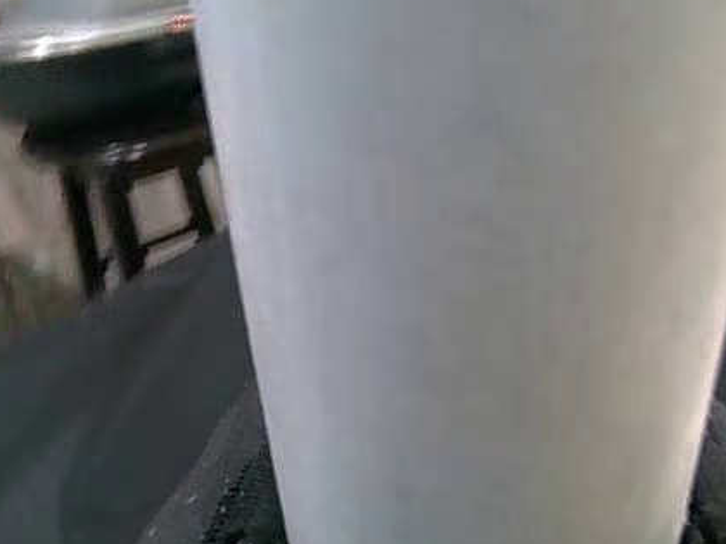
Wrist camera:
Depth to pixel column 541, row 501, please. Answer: Roughly 5.0 centimeters.
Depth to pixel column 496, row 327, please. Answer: Roughly 4.8 centimeters.
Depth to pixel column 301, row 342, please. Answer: Roughly 5.2 centimeters.
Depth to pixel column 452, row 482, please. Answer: Roughly 5.0 centimeters.
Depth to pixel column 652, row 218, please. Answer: Roughly 4.7 centimeters.
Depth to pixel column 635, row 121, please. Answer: Roughly 4.3 centimeters.
